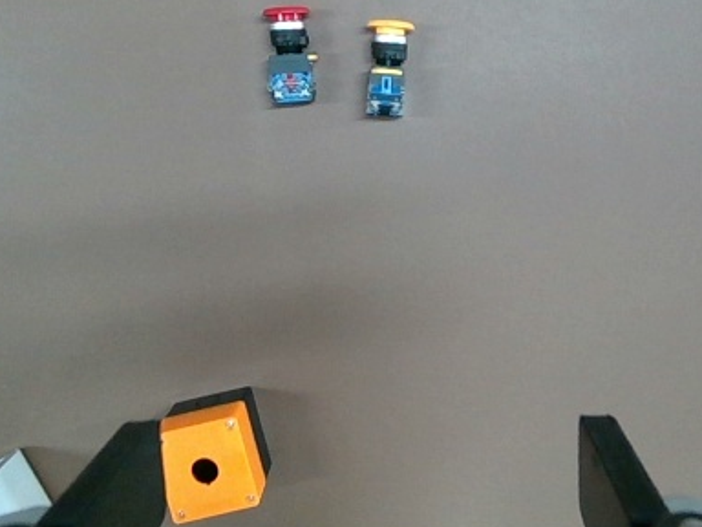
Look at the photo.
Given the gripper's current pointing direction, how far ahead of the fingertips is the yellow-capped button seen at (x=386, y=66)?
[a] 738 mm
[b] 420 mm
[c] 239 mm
[b] 420 mm
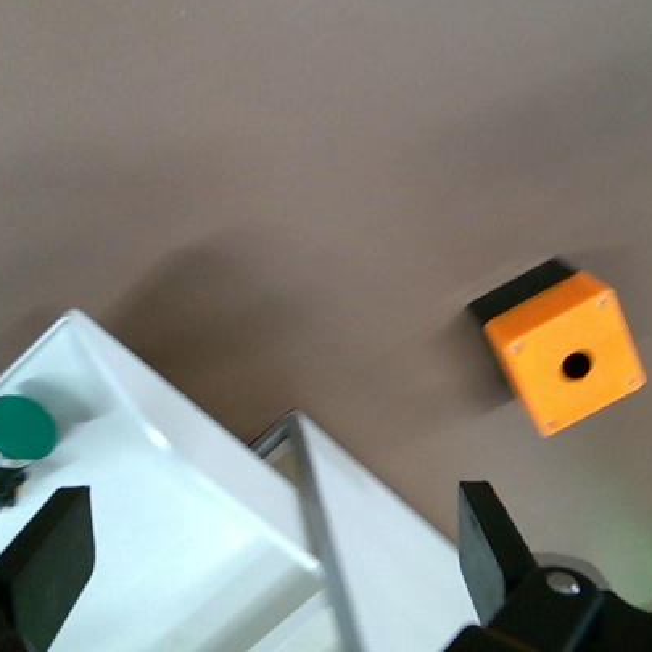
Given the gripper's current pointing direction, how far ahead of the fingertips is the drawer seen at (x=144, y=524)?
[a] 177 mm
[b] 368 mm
[a] 177 mm
